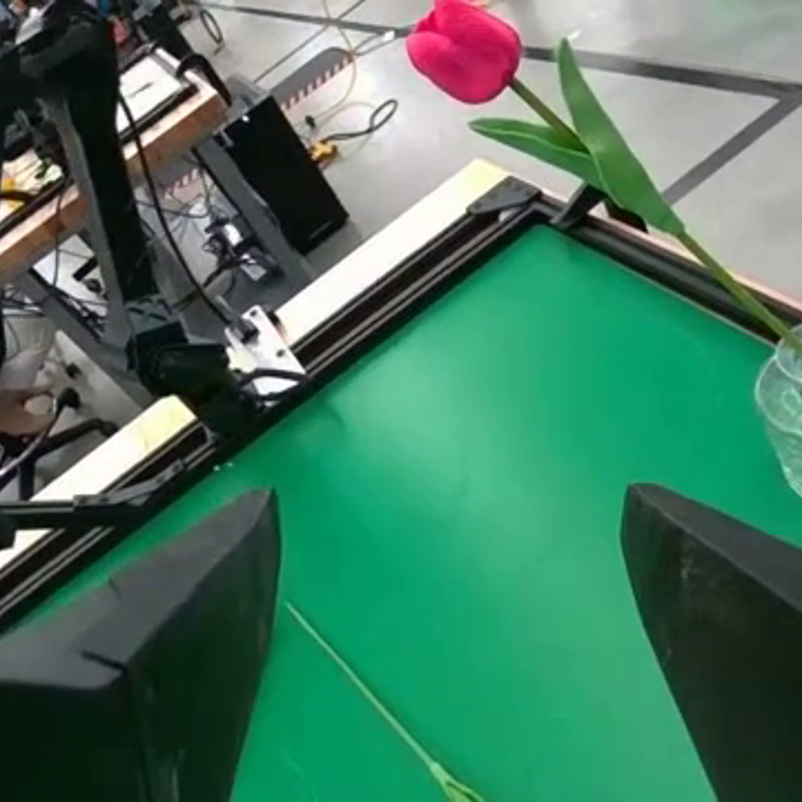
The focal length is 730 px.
**Does the TCP fall short of the leaf @ (522, 134) after 100 millimetres along its heading?**
yep

**I want to know the distance between the gripper fingertips and the stem @ (729, 281). No need to be exact. Say it as you would aloud.**
three hundred two millimetres

**500 millimetres forward along the gripper axis — would that still leave it short of the pink-red tulip?**
nope

**What lateral offset do the fingertips have to make up to be aligned with the pink-red tulip? No need to be exact. Say it as you would aloud.**
twenty-six millimetres right

